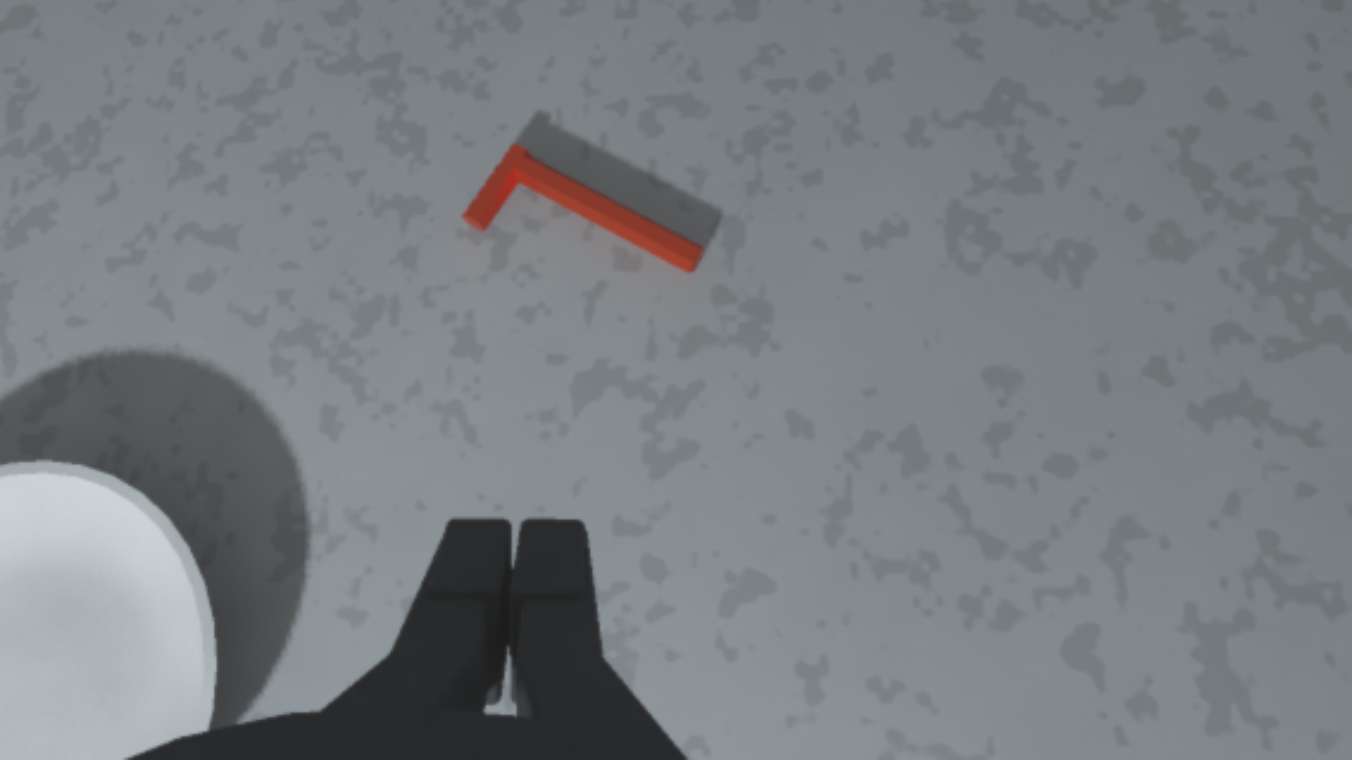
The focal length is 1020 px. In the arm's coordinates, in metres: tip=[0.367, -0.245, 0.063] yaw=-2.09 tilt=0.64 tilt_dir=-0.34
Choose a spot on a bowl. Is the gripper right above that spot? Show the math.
Bowl: pixel (10, 651)
Where the gripper would land if it went straight down: (619, 615)
Gap right in the picture ≈ -0.151 m
Gap up in the picture ≈ -0.009 m
Picture right, in the arm's axes = (cos(yaw), sin(yaw)) = (cos(-2.09), sin(-2.09)) = (-0.496, -0.868)
Picture up, in the arm's axes = (-sin(yaw), cos(yaw)) = (0.868, -0.496)
Move = gap right × picture right + gap up × picture up = -0.151 × (-0.496, -0.868) + (-0.009) × (0.868, -0.496) = (0.067, 0.136) m
Target = tip + move = (0.367, -0.245) + (0.067, 0.136) = (0.434, -0.109) m
Distance to move = √(0.067² + 0.136²) = 0.152 m
Lined up (within 0.02 m)? 0.152 ≥ 0.02, so no
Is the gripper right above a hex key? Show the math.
Hex key: pixel (579, 203)
Where the gripper would land if it went straight down: (619, 615)
Gap right in the picture ≈ -0.010 m
Gap up in the picture ≈ 0.104 m
Picture right, in the arm's axes = (cos(yaw), sin(yaw)) = (cos(-2.09), sin(-2.09)) = (-0.496, -0.868)
Picture up, in the arm's axes = (-sin(yaw), cos(yaw)) = (0.868, -0.496)
Move = gap right × picture right + gap up × picture up = -0.010 × (-0.496, -0.868) + 0.104 × (0.868, -0.496) = (0.095, -0.043) m
Target = tip + move = (0.367, -0.245) + (0.095, -0.043) = (0.462, -0.288) m
Distance to move = √(0.095² + (-0.043)²) = 0.104 m
Lined up (within 0.02 m)? 0.104 ≥ 0.02, so no
